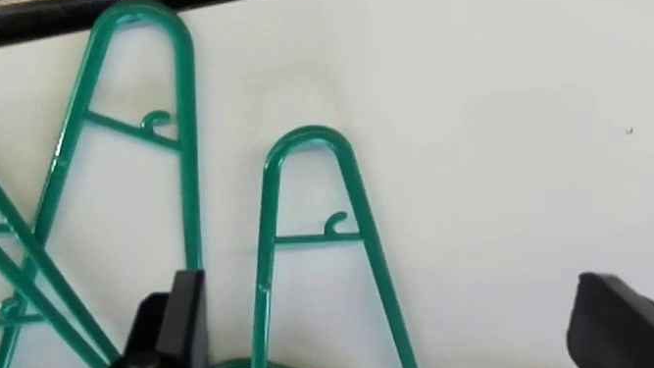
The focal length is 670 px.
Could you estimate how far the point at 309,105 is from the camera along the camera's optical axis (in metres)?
0.33

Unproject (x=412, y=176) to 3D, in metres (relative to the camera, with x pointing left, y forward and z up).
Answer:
(-0.043, 0.356, 0.004)

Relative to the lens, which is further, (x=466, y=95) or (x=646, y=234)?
(x=646, y=234)

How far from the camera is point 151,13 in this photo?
0.29m

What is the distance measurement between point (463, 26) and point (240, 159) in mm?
122

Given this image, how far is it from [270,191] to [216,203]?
3.2 cm

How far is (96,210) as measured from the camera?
0.34 meters

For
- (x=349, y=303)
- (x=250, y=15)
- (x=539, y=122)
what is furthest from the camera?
(x=349, y=303)

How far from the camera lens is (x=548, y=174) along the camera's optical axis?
1.210 feet

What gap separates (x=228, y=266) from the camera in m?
0.36

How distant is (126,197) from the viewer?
335 mm

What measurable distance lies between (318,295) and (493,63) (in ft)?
0.51

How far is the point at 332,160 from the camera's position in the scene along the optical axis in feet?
1.13

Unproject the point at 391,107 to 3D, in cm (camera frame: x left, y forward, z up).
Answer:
(-3.1, 33.6, 3.7)

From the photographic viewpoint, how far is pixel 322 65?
32.1 cm

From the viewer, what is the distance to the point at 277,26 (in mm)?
309

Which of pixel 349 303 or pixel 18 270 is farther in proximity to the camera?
pixel 349 303

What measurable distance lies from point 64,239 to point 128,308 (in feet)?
0.18

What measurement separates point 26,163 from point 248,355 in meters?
0.17

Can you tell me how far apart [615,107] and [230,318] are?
0.757 ft

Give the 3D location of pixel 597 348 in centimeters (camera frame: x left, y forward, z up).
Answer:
(-5.8, 15.2, -3.6)

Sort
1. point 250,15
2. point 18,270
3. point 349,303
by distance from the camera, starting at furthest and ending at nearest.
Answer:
1. point 349,303
2. point 18,270
3. point 250,15
